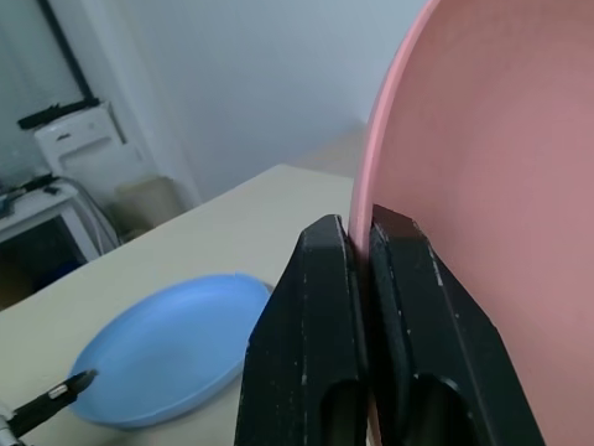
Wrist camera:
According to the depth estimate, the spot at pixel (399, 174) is 4.2 inches from the camera.
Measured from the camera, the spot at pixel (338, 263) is 2.9 inches away.
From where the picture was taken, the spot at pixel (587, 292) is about 5.3 inches away.
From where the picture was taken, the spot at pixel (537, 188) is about 5.2 inches away.
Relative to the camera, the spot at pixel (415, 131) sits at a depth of 4.3 inches.
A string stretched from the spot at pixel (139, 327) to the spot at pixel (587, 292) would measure 18.2 inches.
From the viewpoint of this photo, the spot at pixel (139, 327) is 20.3 inches away.
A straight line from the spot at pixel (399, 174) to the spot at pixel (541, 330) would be 2.4 inches long.
